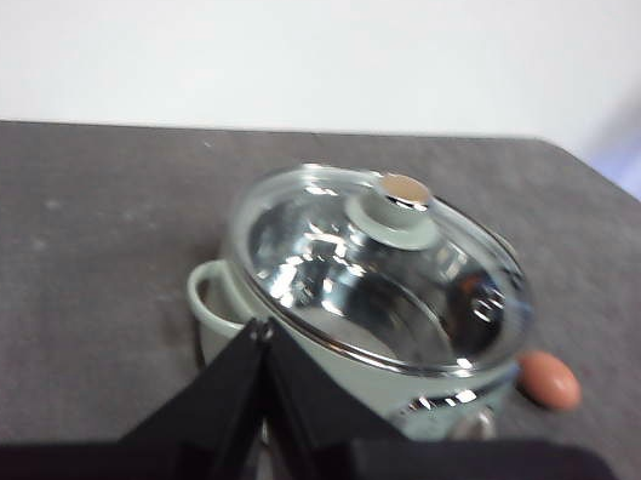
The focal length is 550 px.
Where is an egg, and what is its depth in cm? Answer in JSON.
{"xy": [550, 380], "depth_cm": 50.8}
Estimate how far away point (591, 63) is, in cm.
107.5
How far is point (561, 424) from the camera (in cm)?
50.7
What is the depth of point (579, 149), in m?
1.23
